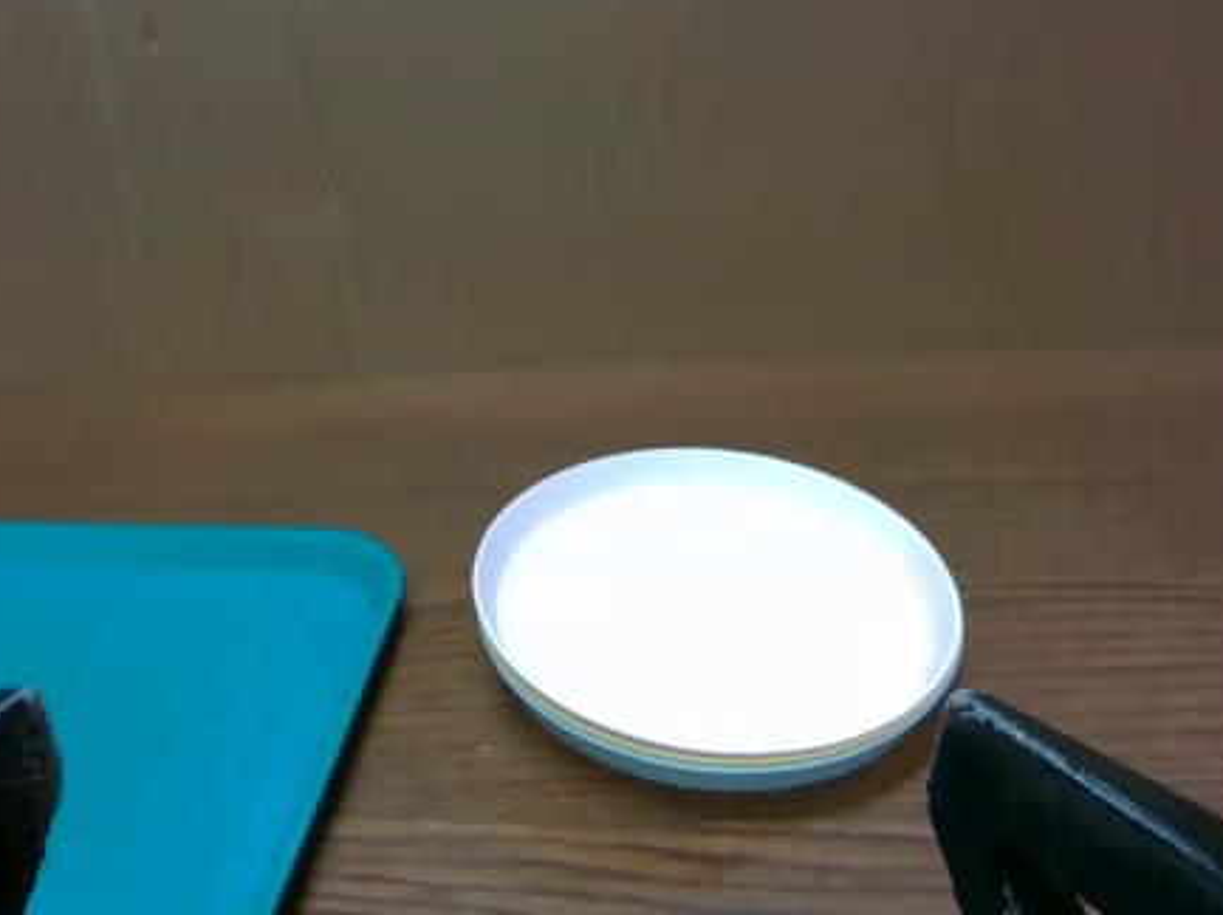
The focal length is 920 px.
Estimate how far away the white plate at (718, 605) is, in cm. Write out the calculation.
Actual span ≈ 18.1 cm
Edges: (478, 611), (958, 611)
Span in pixels = 958 - 478 = 480 px
Depth = focal length · actual span / span in pixels = 920 · 18.1 / 480 = 34.7 cm
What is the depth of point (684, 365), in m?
0.62
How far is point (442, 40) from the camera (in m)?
0.56
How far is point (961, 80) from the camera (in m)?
0.53
